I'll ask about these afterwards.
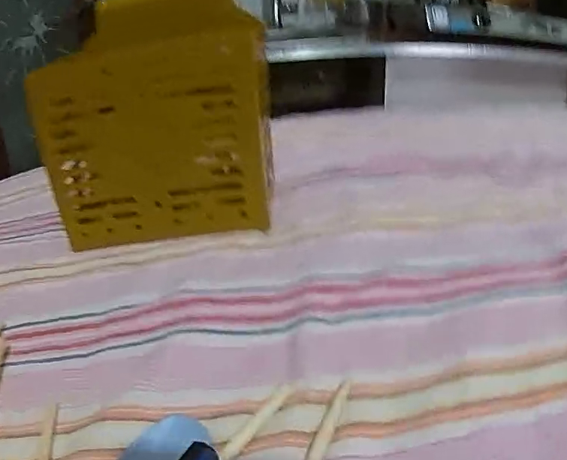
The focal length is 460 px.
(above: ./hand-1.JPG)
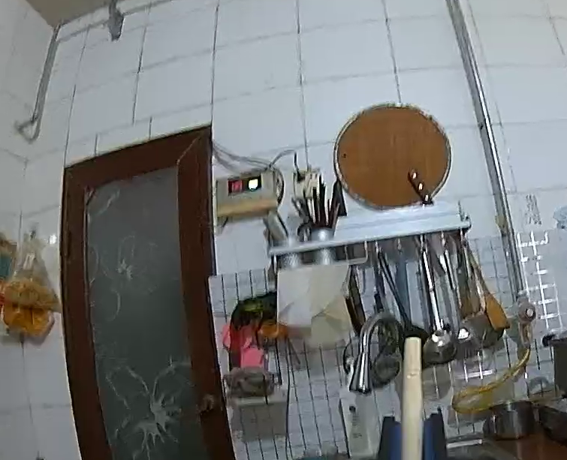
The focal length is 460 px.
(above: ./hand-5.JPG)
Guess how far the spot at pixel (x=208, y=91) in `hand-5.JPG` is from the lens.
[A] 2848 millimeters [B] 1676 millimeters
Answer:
B
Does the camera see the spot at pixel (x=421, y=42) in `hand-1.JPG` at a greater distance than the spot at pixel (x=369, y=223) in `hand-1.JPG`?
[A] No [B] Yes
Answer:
B
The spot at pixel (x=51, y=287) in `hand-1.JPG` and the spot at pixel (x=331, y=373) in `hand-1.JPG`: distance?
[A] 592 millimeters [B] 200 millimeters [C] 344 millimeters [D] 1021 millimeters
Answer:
B
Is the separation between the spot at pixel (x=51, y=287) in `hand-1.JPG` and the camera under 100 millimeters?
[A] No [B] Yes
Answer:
A
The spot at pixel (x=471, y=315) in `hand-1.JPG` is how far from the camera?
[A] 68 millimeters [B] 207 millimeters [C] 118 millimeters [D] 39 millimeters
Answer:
B
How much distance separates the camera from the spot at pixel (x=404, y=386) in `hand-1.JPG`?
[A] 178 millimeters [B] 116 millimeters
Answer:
A
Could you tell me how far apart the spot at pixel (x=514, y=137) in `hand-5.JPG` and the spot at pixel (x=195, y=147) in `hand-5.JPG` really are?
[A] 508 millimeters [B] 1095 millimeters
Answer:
B
